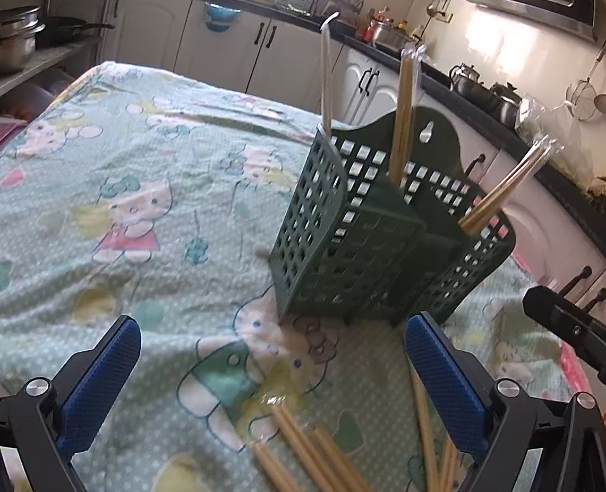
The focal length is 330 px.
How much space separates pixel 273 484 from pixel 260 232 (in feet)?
0.69

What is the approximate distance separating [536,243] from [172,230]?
0.68m

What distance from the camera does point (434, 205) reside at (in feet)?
0.82

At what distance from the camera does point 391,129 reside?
0.23 meters

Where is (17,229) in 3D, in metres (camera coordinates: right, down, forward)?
(-0.218, -0.011, 0.181)

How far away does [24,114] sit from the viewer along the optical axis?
831mm

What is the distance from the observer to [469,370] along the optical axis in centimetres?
8.0

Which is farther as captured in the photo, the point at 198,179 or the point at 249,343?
the point at 198,179

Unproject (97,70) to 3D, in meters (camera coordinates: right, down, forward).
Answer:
(-0.330, -0.288, 0.403)

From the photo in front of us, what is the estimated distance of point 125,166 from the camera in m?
0.29

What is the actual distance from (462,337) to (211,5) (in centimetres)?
160.3

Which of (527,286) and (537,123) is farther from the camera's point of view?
(537,123)

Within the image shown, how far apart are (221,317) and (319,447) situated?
108 millimetres

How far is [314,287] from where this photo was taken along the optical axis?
0.727 ft

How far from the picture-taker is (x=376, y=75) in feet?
4.00

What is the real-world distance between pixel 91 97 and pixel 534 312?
54.3cm

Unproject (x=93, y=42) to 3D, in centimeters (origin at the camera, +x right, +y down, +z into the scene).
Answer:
(-96.1, -95.8, 108.1)

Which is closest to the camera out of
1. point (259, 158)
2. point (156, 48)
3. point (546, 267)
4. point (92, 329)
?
point (92, 329)

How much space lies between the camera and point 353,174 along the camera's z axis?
0.809 ft

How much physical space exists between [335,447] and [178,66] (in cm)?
174.9

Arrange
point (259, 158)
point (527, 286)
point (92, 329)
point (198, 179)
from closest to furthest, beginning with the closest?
1. point (92, 329)
2. point (198, 179)
3. point (259, 158)
4. point (527, 286)

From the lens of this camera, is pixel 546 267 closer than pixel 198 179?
No

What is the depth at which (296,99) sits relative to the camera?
169.6 centimetres
